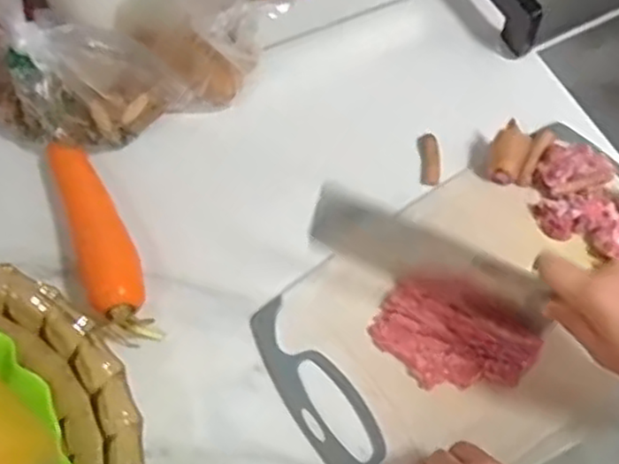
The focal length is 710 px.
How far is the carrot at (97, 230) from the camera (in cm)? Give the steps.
Edge pixels: (72, 147), (131, 340)
Actual size ~ 16.5 cm
Size in the image = sqrt((131 - 72)**2 + (340 - 147)**2) = 202 px
Depth = focal length * actual size / size in the image = 710 * 16.5 / 202 = 58.0 cm
